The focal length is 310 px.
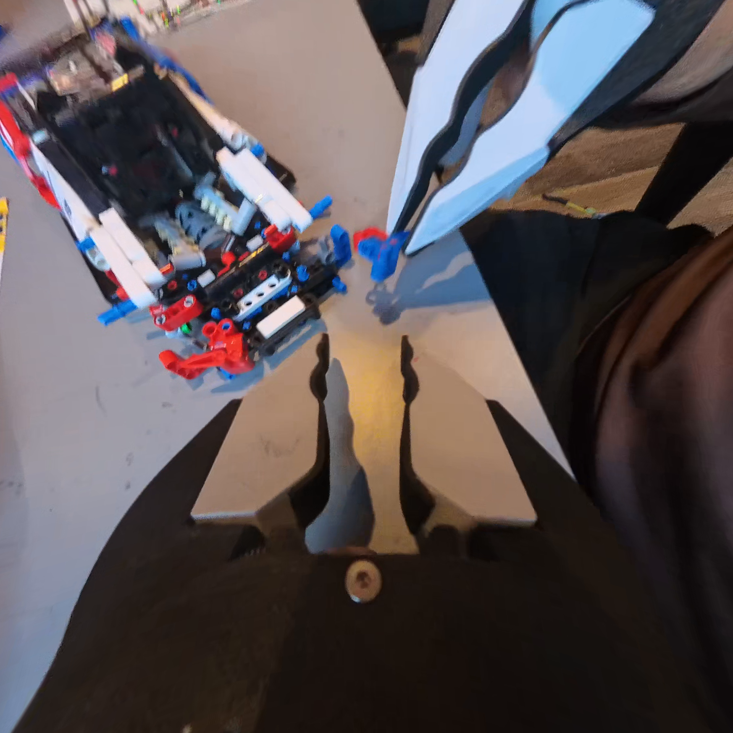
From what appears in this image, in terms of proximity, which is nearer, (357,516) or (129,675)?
(129,675)

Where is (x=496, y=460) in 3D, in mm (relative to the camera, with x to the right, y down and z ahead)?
(32, 23, 75)

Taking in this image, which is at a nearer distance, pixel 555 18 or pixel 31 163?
pixel 555 18

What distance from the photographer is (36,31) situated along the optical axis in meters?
0.32

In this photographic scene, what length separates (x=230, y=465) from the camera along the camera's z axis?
7.3 centimetres

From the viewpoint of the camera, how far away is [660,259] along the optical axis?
255 mm

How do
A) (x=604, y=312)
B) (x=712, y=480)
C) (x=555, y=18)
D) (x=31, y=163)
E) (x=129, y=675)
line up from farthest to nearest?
(x=604, y=312) → (x=31, y=163) → (x=712, y=480) → (x=555, y=18) → (x=129, y=675)

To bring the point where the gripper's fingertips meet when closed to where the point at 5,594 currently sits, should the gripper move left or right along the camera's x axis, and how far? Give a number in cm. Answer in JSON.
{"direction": "left", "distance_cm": 16.9}

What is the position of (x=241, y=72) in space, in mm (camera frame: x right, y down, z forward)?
(-109, -256, 268)

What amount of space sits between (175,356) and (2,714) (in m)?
0.16

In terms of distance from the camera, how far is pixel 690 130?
0.28 m

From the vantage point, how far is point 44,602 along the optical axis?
0.463 feet

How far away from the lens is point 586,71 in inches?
4.09

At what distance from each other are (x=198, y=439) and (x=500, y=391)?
0.447ft

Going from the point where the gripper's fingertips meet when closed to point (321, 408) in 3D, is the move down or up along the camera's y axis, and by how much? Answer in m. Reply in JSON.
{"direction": "down", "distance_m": 0.028}

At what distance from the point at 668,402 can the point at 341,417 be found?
167 millimetres

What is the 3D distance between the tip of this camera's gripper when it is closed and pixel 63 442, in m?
0.17

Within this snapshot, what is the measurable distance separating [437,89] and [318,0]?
12.14 inches

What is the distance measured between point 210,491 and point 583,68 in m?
0.17

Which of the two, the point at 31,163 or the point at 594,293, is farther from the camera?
the point at 594,293

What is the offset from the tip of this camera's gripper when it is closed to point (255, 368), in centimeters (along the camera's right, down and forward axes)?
(-6.2, 1.6, 2.1)

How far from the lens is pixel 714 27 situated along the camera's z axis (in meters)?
0.13

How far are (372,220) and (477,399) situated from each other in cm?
15.4

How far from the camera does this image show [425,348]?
16.9 cm

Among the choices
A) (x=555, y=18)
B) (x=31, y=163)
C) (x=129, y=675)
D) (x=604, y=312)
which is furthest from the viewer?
(x=604, y=312)

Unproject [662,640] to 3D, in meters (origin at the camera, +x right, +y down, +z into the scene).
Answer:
(0.153, 0.142, 0.159)

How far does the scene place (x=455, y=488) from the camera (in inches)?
2.69
